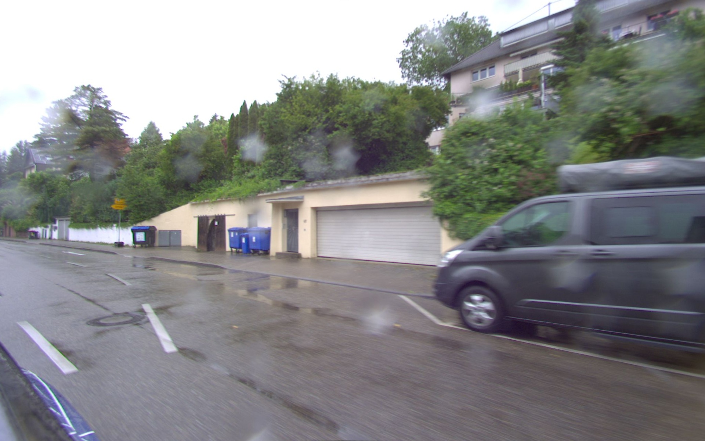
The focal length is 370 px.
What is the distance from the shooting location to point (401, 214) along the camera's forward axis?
43.6 feet

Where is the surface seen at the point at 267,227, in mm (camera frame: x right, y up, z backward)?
(-4051, -399, -18589)

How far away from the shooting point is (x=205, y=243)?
950 inches

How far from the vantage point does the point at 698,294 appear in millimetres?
3672

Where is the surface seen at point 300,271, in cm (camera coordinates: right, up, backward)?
(-177, -192, -1389)

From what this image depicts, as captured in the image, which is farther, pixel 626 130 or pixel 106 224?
pixel 106 224

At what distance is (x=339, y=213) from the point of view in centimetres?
1524

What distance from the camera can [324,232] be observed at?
15931 mm

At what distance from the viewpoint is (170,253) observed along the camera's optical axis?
81.3 feet

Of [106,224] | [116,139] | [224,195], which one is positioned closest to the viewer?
[224,195]

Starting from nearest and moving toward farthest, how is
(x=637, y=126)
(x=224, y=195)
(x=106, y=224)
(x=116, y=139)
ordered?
(x=637, y=126)
(x=224, y=195)
(x=106, y=224)
(x=116, y=139)

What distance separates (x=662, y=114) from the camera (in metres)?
7.81

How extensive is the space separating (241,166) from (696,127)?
2365 centimetres

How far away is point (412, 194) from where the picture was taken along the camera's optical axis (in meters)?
12.5

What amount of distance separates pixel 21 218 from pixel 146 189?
45276 millimetres

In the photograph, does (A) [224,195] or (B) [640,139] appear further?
(A) [224,195]

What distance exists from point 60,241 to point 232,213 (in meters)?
31.7

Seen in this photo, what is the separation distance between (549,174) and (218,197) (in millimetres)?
19216

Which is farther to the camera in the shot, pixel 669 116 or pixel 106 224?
pixel 106 224

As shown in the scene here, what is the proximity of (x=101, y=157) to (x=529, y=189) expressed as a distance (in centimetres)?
5622

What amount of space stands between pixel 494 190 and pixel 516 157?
1.14 metres

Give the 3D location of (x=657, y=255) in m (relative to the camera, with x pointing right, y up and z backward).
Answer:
(3.32, -0.38, -3.92)

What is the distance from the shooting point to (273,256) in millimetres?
17354
